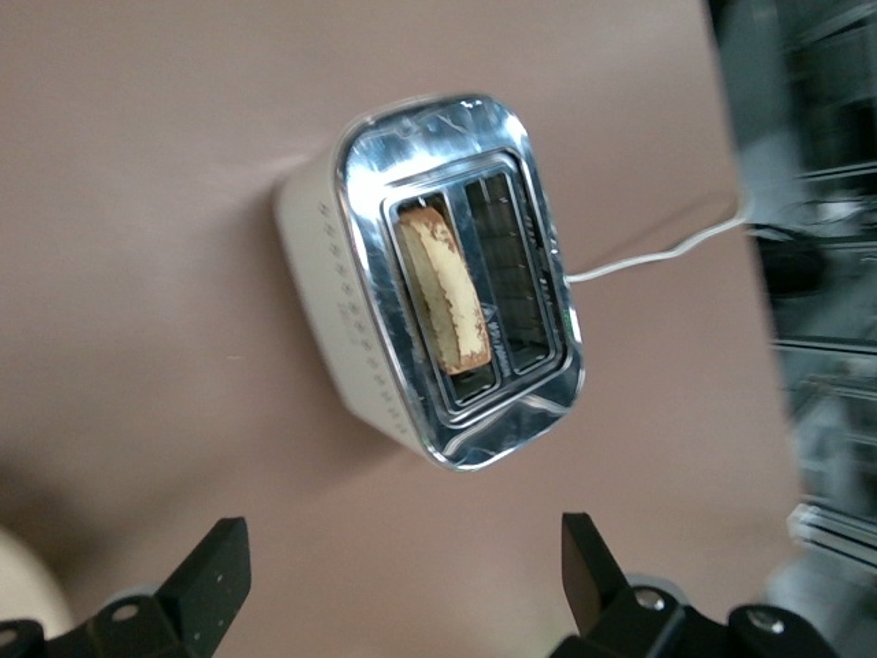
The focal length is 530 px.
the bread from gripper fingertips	18.3 centimeters
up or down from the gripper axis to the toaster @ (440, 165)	up
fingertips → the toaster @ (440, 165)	24.0 centimeters
